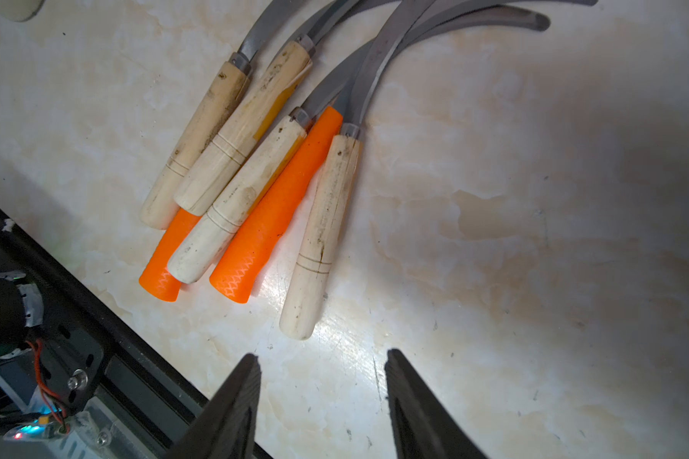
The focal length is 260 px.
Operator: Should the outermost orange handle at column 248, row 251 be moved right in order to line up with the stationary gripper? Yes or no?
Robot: Yes.
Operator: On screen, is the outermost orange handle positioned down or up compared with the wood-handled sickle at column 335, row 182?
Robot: Down.
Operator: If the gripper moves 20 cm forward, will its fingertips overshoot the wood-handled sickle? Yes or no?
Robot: Yes.
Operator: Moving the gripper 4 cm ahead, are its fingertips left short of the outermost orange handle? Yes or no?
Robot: Yes.
